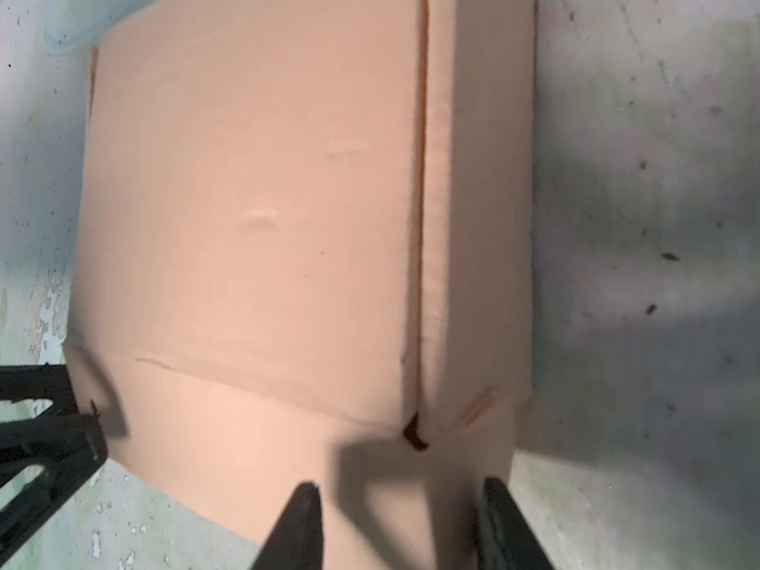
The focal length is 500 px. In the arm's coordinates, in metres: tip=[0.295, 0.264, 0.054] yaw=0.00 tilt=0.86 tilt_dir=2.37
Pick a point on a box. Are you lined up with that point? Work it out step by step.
Box: pixel (253, 177)
Going straight down, the gripper lands at: (389, 503)
Gap right in the picture: about -0.034 m
Gap up in the picture: about 0.060 m
Picture right, in the arm's axes = (cos(yaw), sin(yaw)) = (cos(0.00), sin(0.00)) = (1.000, 0.000)
Picture up, in the arm's axes = (-sin(yaw), cos(yaw)) = (0.000, 1.000)
Move = gap right * picture right + gap up * picture up = -0.034 * (1.000, 0.000) + 0.060 * (0.000, 1.000) = (-0.034, 0.060) m
New position = tip + move = (0.295, 0.264) + (-0.034, 0.060) = (0.261, 0.324) m
Distance to move = sqrt((-0.034)^2 + 0.060^2) = 0.069 m
Lined up (within 0.02 m)? 0.069 >= 0.02, so no
